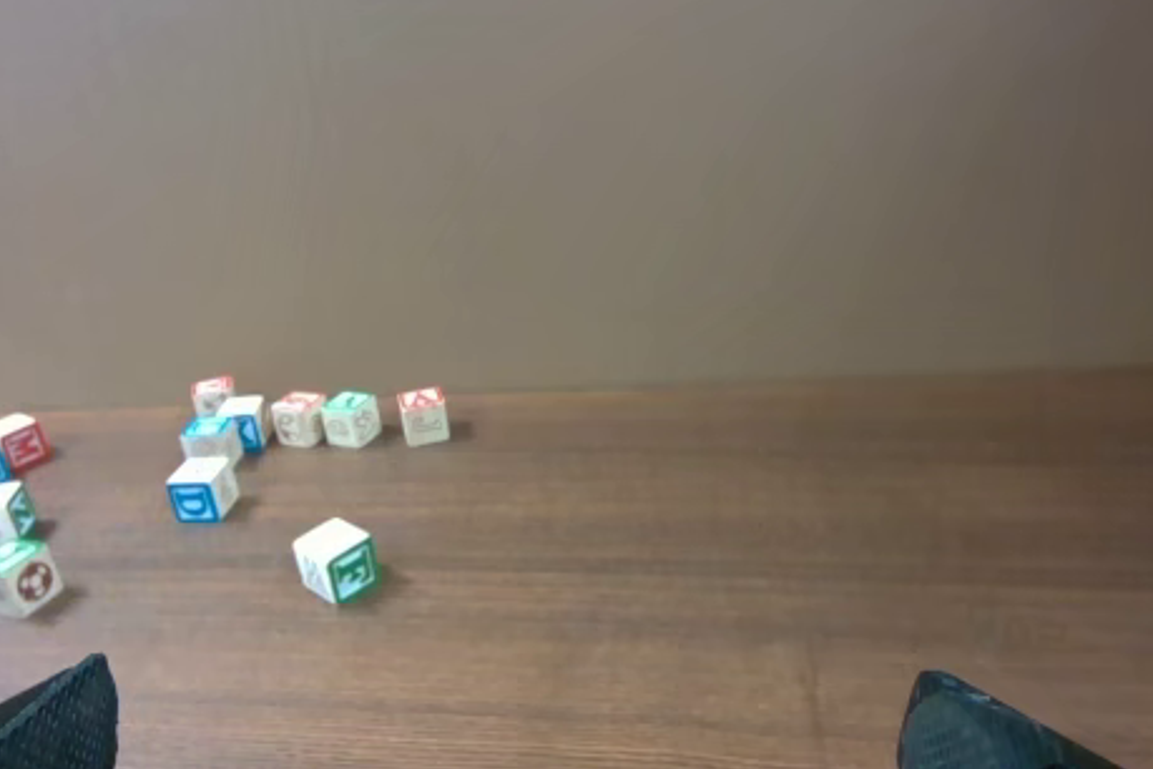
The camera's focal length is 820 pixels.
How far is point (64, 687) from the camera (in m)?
0.085
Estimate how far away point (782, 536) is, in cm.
44.3
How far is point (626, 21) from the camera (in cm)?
53.1
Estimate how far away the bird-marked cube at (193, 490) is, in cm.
48.2
